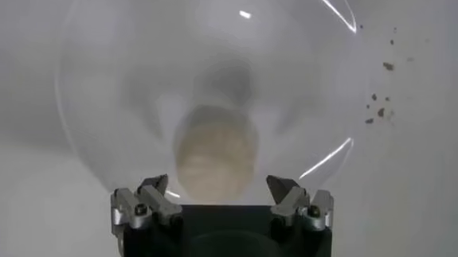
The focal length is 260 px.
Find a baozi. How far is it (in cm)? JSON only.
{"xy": [215, 153], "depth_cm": 27.3}
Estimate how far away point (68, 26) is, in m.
0.246
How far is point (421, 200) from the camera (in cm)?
32.5
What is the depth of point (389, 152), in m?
0.319
